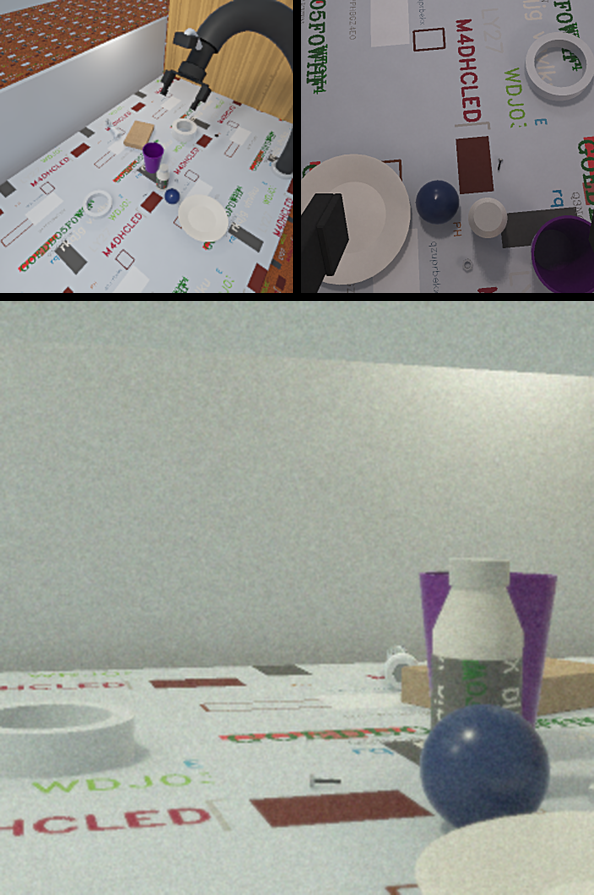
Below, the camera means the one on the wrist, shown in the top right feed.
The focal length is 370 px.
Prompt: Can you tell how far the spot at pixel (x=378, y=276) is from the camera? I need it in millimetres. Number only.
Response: 512

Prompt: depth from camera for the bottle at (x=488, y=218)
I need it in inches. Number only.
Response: 15.6

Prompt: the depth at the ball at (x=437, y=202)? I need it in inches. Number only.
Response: 18.4

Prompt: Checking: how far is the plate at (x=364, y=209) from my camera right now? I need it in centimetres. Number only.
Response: 52.8

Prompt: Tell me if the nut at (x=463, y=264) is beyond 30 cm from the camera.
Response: yes

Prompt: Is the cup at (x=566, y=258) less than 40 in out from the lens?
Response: yes

